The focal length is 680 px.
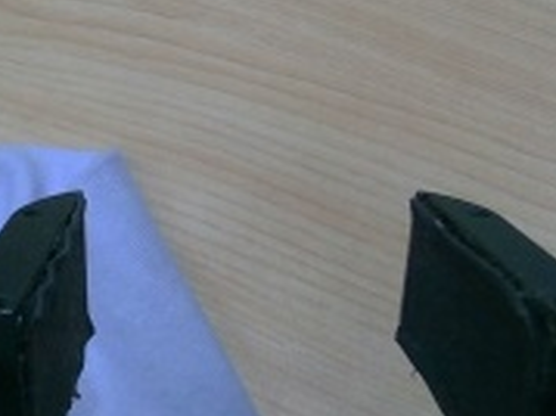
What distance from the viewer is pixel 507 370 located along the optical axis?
3.13 inches

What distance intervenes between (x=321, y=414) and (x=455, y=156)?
0.303 feet

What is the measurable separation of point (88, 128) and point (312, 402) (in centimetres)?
10.7

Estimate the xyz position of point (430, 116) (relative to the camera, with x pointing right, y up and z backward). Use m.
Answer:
(0.047, 0.029, -0.221)

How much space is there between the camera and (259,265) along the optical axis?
0.183 meters

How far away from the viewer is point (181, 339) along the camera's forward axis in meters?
0.153

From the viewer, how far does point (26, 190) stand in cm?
18.0

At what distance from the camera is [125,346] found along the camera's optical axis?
0.153 m

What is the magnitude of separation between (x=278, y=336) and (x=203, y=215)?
4.2 centimetres

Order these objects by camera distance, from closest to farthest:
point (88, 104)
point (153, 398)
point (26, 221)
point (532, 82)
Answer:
1. point (26, 221)
2. point (153, 398)
3. point (88, 104)
4. point (532, 82)

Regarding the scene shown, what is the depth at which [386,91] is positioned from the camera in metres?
0.227

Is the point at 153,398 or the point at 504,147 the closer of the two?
the point at 153,398

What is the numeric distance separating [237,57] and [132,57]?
0.119 ft

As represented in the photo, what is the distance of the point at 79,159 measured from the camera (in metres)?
0.193

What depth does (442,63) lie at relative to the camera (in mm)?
236

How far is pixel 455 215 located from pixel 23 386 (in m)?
0.059

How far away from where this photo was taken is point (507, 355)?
0.260ft

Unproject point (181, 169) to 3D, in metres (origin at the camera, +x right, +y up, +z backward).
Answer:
(-0.029, 0.012, -0.200)

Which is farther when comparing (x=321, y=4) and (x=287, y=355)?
(x=321, y=4)

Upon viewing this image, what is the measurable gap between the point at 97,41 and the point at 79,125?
0.133 ft

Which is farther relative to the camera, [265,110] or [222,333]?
[265,110]

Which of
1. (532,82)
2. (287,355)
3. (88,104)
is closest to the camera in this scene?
(287,355)

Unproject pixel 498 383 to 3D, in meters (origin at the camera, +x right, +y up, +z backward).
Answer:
(0.025, -0.020, -0.082)
